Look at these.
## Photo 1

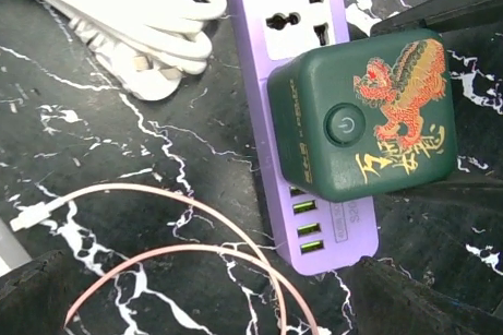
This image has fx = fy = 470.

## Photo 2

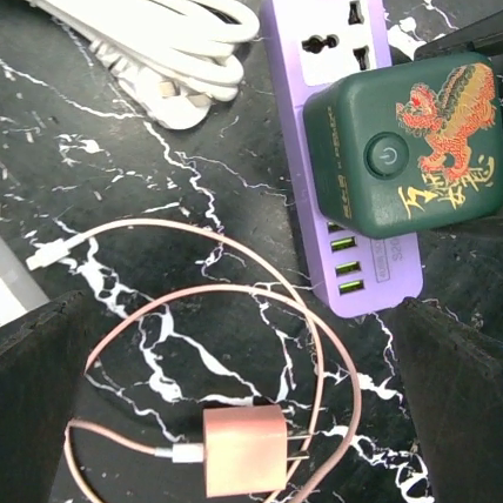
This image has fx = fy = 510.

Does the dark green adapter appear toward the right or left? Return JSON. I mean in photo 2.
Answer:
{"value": "right"}
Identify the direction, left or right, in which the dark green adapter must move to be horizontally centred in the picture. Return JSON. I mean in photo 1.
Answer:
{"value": "left"}
